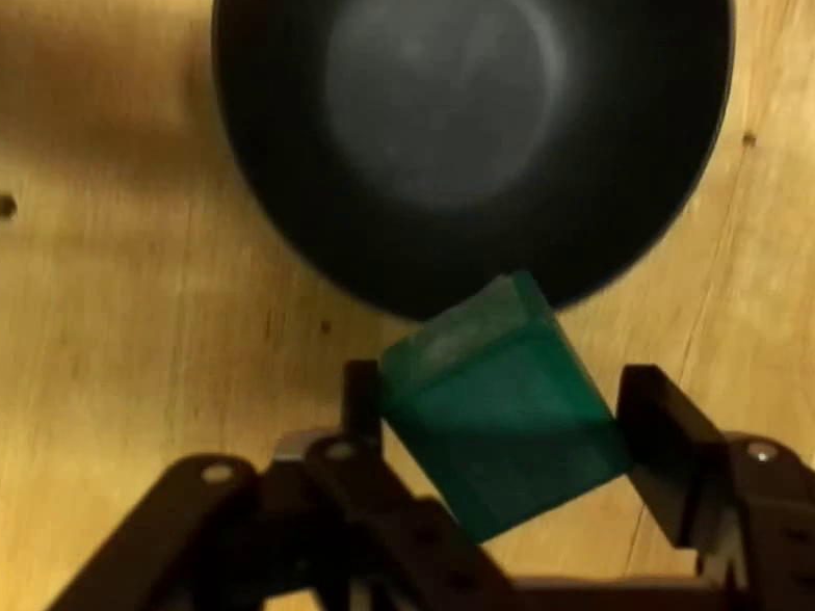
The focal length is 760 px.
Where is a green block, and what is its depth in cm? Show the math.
Pixel: (494, 408)
Edge pixels: (440, 315), (550, 507)
Size in pixels = sqrt((550 - 440)**2 + (507 - 315)**2) = 221 px
Real size ~ 4.7 cm
Depth = focal length * real size / size in pixels = 760 * 4.7 / 221 = 16.2 cm
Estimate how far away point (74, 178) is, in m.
0.32
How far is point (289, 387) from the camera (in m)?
0.34
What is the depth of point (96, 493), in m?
0.34
